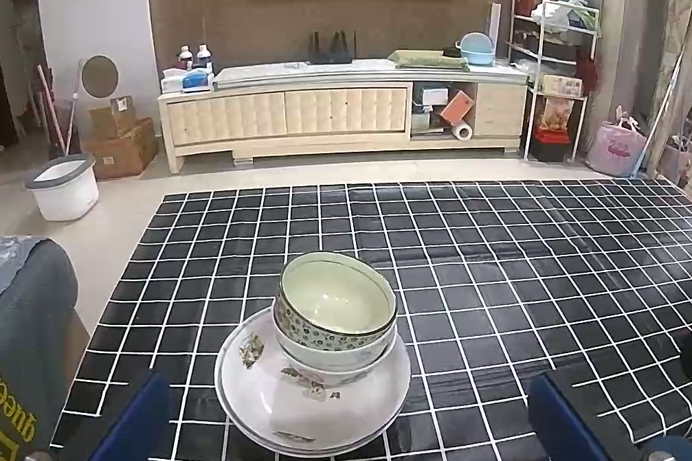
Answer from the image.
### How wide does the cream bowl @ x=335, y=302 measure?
106mm

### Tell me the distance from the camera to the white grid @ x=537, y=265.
580mm

